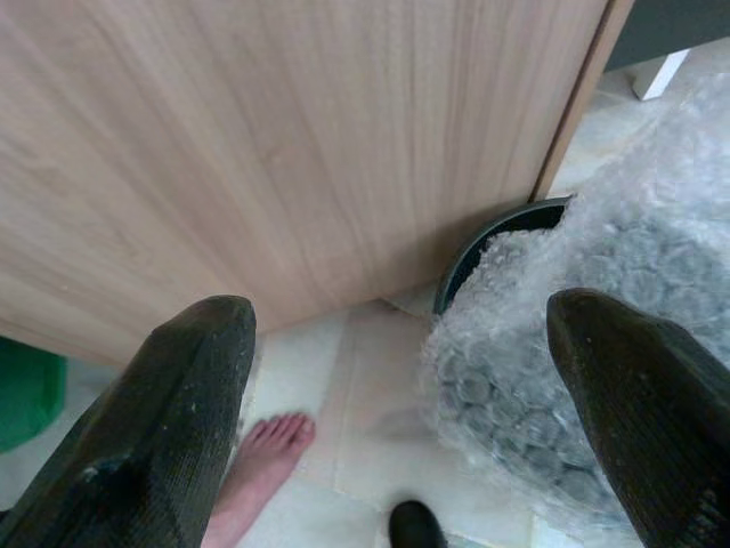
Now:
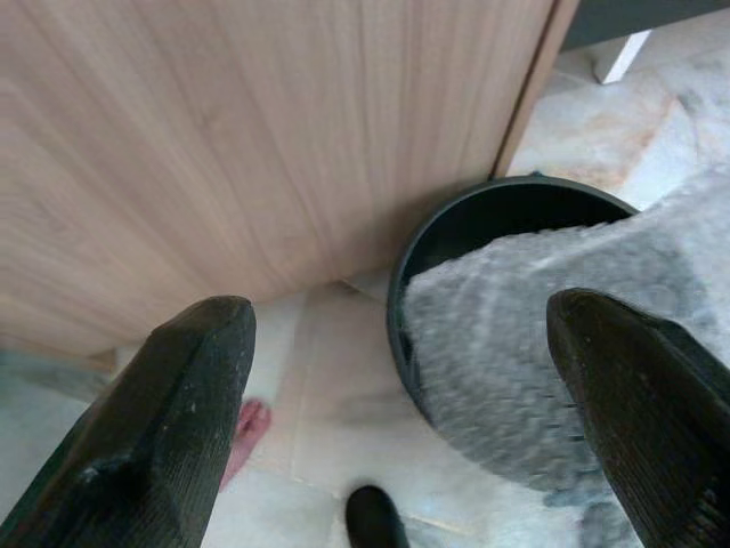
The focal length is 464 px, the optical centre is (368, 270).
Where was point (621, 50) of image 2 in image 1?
[660, 68]
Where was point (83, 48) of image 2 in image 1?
[171, 100]
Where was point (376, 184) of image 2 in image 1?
[420, 207]
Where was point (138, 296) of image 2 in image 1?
hidden
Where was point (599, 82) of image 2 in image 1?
[638, 99]
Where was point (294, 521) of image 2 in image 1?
[338, 533]
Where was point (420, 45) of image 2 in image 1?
[465, 81]
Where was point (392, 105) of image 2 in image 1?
[438, 136]
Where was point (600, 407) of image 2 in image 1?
on the gripper
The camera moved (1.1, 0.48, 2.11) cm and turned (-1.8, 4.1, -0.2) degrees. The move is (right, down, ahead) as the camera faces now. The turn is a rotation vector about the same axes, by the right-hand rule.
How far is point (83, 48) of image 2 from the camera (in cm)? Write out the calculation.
Same point in image 1: (171, 100)
Lens distortion: small
Without the rotation = (171, 100) rotated by (1.8, -4.1, 0.2) degrees = (128, 76)
Shift in x = 128 − 83 = 45 px
Pixels from centre = 128 − 368 = -240 px
Depth = (focal length × move right − pixels from centre × move ahead) ÷ shift = (464 × 1.1 − (-240) × 2.11) ÷ 45 = (510.4 − (-506.4)) ÷ 45 = 1016.8 ÷ 45 = 22.6 cm
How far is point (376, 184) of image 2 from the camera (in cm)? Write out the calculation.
Same point in image 1: (420, 207)
Lens distortion: small
Without the rotation = (420, 207) rotated by (1.8, -4.1, 0.2) degrees = (387, 193)
Shift in x = 387 − 376 = 11 px
Pixels from centre = 387 − 368 = 19 px
Depth = (focal length × move right − pixels from centre × move ahead) ÷ shift = (464 × 1.1 − 19 × 2.11) ÷ 11 = (510.4 − 40.09) ÷ 11 = 470.31 ÷ 11 = 42.8 cm
